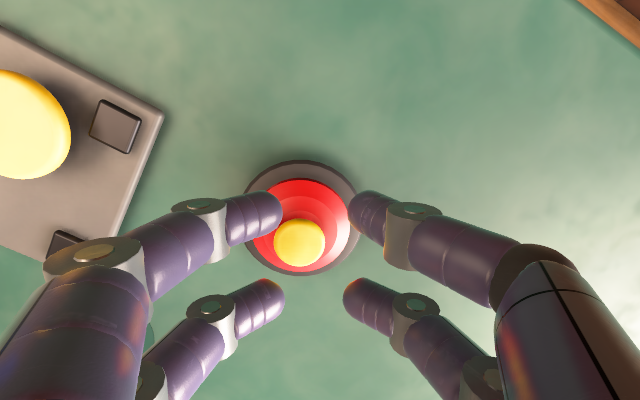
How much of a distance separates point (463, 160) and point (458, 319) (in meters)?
0.12

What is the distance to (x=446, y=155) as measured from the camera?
8.21 inches

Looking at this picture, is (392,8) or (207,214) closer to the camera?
(207,214)

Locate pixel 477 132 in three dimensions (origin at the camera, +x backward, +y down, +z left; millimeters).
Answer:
(-204, -42, -98)

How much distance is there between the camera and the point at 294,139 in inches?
7.97

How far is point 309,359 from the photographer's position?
0.844 feet

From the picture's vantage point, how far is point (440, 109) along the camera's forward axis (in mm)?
199

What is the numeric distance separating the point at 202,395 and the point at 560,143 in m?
0.32

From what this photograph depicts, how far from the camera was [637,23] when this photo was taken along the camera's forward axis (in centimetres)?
103.2

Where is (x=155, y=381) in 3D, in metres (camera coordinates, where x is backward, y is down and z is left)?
(-0.099, 0.055, 0.050)

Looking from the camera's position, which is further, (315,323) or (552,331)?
(315,323)

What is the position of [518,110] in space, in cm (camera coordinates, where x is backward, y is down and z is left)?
(-20.1, -5.5, -12.2)

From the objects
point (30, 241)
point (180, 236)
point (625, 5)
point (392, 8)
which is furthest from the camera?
point (625, 5)

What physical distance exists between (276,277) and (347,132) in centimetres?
11.2

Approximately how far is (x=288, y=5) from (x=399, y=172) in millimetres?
116

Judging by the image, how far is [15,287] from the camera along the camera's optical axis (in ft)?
0.75

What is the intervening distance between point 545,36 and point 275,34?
15.4cm

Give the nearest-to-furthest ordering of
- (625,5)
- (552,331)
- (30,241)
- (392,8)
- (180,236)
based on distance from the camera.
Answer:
(552,331) → (180,236) → (392,8) → (30,241) → (625,5)

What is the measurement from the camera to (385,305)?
14.0 centimetres

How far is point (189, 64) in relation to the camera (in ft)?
0.61

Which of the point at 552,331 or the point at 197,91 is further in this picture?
the point at 197,91

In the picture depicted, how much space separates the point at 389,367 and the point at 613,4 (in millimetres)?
1353

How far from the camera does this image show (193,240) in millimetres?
104
